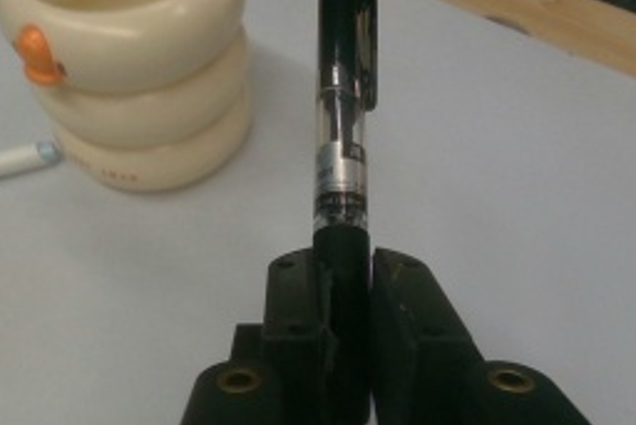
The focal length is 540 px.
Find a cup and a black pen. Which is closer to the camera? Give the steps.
Cup: at (125, 63), depth ≈ 20.5 cm
Black pen: at (341, 132), depth ≈ 11.9 cm
Depths: 11.9 < 20.5
Answer: black pen
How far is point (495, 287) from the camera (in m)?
0.26
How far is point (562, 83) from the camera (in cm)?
32.6
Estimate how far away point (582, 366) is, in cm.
23.7
